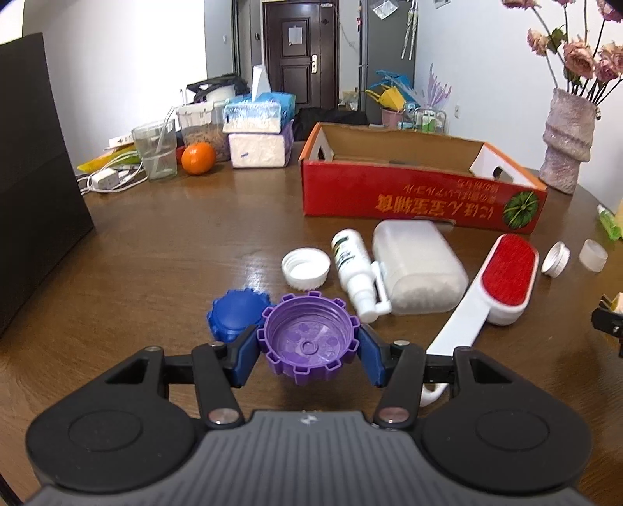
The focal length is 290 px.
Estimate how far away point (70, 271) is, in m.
0.273
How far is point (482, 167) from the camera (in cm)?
45.2
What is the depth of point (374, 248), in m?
0.260
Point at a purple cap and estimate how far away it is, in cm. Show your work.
Pixel: (308, 339)
Edges: (267, 361), (349, 312)
Size in the image = sqrt((349 - 267)^2 + (361 - 312)^2) = 96 px
Real size: about 4.8 cm
Distance = focal length * real size / size in the image = 290 * 4.8 / 96 = 14.5 cm
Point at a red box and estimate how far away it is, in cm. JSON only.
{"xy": [421, 195], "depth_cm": 31.4}
